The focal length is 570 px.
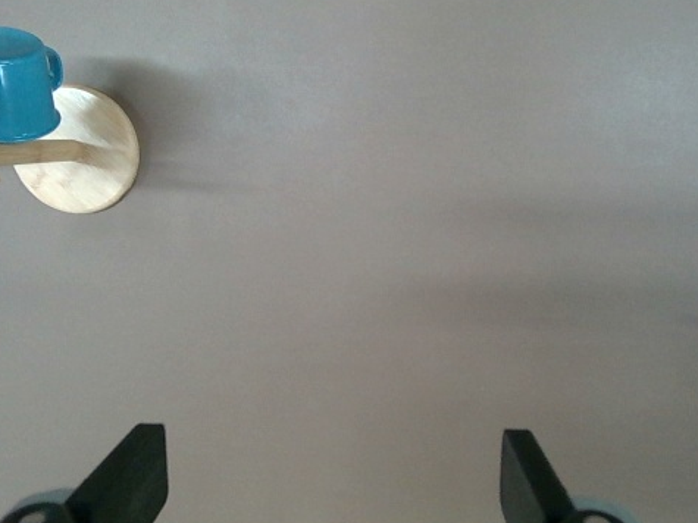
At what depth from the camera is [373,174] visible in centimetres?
59.2

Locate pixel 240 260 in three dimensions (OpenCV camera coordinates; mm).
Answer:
(-117, -1, 620)

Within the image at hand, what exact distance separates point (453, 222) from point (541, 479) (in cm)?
48.8

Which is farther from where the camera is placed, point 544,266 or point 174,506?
point 174,506

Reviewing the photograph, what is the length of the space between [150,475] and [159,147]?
50.6cm

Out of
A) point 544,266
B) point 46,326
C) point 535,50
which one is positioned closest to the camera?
point 535,50

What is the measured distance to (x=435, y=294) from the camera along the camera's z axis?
0.617m

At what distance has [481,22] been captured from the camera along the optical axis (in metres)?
0.554

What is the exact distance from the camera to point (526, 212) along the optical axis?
59.2cm

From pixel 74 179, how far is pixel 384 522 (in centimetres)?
51.9

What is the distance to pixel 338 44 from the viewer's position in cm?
56.6

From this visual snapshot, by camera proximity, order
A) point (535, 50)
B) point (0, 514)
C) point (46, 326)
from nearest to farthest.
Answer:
point (535, 50) < point (46, 326) < point (0, 514)

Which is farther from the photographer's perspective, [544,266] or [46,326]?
[46,326]

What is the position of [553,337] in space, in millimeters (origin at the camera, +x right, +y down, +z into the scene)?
(225, 83, 620)

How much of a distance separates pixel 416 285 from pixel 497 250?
9.4 centimetres

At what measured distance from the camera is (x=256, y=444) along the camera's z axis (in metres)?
0.666

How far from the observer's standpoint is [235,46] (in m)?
0.571

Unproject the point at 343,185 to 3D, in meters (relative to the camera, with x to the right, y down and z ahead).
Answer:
(-0.006, -0.079, 0.596)

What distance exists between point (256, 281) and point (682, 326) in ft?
1.538

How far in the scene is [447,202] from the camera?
59.4 cm

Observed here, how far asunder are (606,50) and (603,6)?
0.042 m

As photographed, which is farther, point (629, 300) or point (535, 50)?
point (629, 300)

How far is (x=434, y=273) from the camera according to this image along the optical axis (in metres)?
0.612
